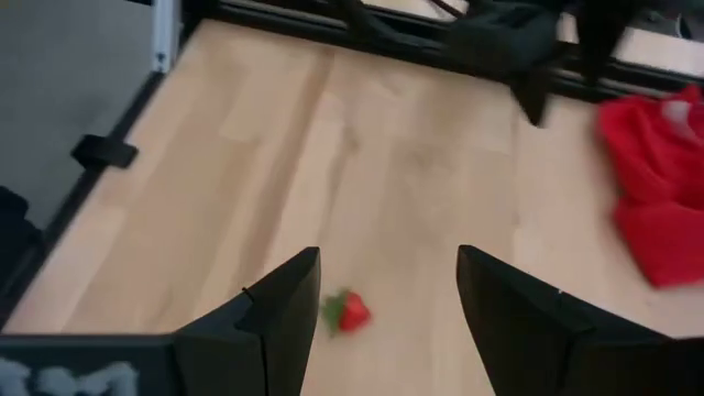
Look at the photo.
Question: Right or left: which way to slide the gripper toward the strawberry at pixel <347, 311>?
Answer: left

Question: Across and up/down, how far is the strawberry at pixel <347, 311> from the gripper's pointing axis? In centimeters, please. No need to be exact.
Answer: 2 cm left / 13 cm down

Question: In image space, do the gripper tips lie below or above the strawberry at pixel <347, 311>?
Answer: above

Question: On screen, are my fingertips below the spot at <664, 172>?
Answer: yes

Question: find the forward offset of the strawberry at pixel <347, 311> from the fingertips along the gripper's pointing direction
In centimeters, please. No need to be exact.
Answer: about 14 cm

